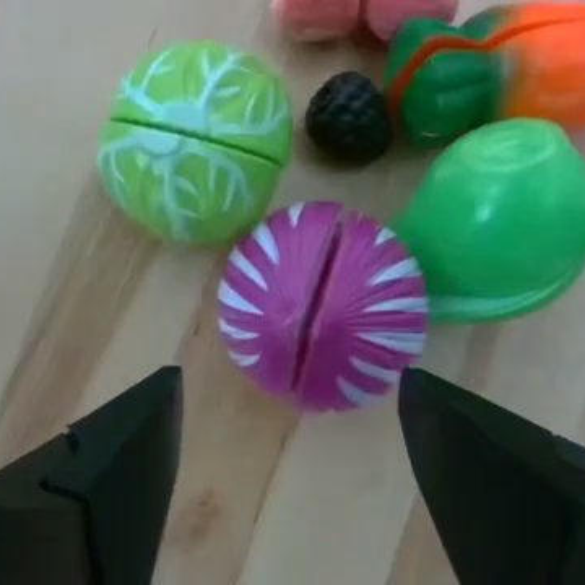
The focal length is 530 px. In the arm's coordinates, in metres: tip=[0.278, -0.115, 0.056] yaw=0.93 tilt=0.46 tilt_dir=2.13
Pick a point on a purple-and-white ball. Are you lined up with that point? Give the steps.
Purple-and-white ball: pixel (324, 304)
Spot straight below the gripper: (274, 383)
Offset right in the image ≈ 0.010 m
Offset up in the image ≈ 0.019 m
Image right, in the arm's axes = (cos(yaw), sin(yaw)) = (cos(0.93), sin(0.93)) = (0.598, 0.802)
Image up, in the arm's axes = (-sin(yaw), cos(yaw)) = (-0.802, 0.598)
Move = offset right · image right + offset up · image up = 0.010 · (0.598, 0.802) + 0.019 · (-0.802, 0.598) = (-0.009, 0.019) m
Goal = tip + move = (0.278, -0.115) + (-0.009, 0.019) = (0.269, -0.096) m
Length of the move = √((-0.009)² + 0.019²) = 0.021 m
Lined up (within 0.02 m)? 0.021 ≥ 0.02, so no
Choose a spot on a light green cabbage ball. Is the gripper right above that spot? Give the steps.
Light green cabbage ball: pixel (192, 142)
Spot straight below the gripper: (274, 383)
Offset right in the image ≈ -0.020 m
Offset up in the image ≈ 0.056 m
Image right, in the arm's axes = (cos(yaw), sin(yaw)) = (cos(0.93), sin(0.93)) = (0.598, 0.802)
Image up, in the arm's axes = (-sin(yaw), cos(yaw)) = (-0.802, 0.598)
Move = offset right · image right + offset up · image up = -0.020 · (0.598, 0.802) + 0.056 · (-0.802, 0.598) = (-0.057, 0.017) m
Goal = tip + move = (0.278, -0.115) + (-0.057, 0.017) = (0.221, -0.098) m
Length of the move = √((-0.057)² + 0.017²) = 0.059 m
Lined up (within 0.02 m)? 0.059 ≥ 0.02, so no
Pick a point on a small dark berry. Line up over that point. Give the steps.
Small dark berry: pixel (348, 117)
Spot straight below the gripper: (274, 383)
Offset right in the image ≈ 0.025 m
Offset up in the image ≈ 0.072 m
Image right, in the arm's axes = (cos(yaw), sin(yaw)) = (cos(0.93), sin(0.93)) = (0.598, 0.802)
Image up, in the arm's axes = (-sin(yaw), cos(yaw)) = (-0.802, 0.598)
Move = offset right · image right + offset up · image up = 0.025 · (0.598, 0.802) + 0.072 · (-0.802, 0.598) = (-0.043, 0.063) m
Goal = tip + move = (0.278, -0.115) + (-0.043, 0.063) = (0.235, -0.052) m
Length of the move = √((-0.043)² + 0.063²) = 0.076 m
Lined up to begin with (within 0.02 m)? 0.076 ≥ 0.02, so no
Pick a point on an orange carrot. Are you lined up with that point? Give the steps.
Orange carrot: pixel (567, 64)
Spot straight below the gripper: (274, 383)
Offset right in the image ≈ 0.081 m
Offset up in the image ≈ 0.084 m
Image right, in the arm's axes = (cos(yaw), sin(yaw)) = (cos(0.93), sin(0.93)) = (0.598, 0.802)
Image up, in the arm's axes = (-sin(yaw), cos(yaw)) = (-0.802, 0.598)
Move = offset right · image right + offset up · image up = 0.081 · (0.598, 0.802) + 0.084 · (-0.802, 0.598) = (-0.019, 0.115) m
Goal = tip + move = (0.278, -0.115) + (-0.019, 0.115) = (0.259, 0.000) m
Length of the move = √((-0.019)² + 0.115²) = 0.117 m
Lined up (within 0.02 m)? 0.117 ≥ 0.02, so no
